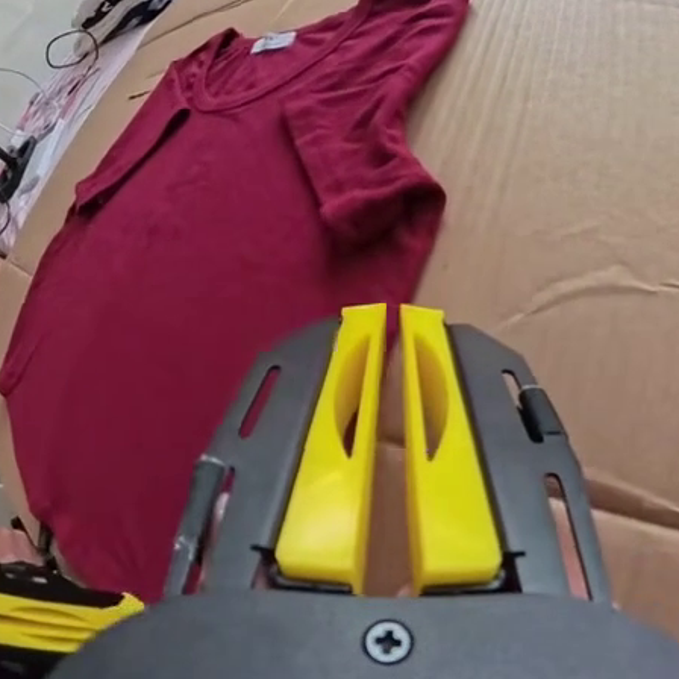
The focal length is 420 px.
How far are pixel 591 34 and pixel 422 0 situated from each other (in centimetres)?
17.5

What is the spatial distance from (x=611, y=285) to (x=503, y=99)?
16.2 cm

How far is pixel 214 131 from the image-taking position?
41.8 centimetres

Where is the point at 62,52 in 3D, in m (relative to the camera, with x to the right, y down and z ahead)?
(-0.964, -0.929, 1.061)

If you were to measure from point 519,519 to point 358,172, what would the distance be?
261mm

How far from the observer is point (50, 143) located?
0.870 meters

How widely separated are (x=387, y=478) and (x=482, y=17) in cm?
38.1

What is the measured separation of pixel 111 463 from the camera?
0.347m

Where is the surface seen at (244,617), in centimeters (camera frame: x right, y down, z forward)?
(-1.3, 3.7, 5.0)

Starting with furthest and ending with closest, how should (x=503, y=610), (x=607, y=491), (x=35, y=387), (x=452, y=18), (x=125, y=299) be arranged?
1. (x=35, y=387)
2. (x=125, y=299)
3. (x=452, y=18)
4. (x=607, y=491)
5. (x=503, y=610)

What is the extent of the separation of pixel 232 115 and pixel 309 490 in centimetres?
44.3

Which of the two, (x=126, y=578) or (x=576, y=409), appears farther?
(x=126, y=578)

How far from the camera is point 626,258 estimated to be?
0.624ft

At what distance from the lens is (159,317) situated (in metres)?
0.358

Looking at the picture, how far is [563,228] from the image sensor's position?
0.213 m

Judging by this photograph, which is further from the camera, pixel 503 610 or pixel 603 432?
pixel 603 432

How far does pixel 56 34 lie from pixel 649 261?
1801mm

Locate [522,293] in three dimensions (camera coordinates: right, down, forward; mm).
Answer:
(99, -25, 215)

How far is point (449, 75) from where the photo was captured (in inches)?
11.41

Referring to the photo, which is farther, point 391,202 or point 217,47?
point 217,47

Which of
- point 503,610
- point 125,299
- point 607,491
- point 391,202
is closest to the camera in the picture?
point 503,610

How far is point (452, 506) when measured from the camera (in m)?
0.067

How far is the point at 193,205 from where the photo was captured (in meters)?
0.385
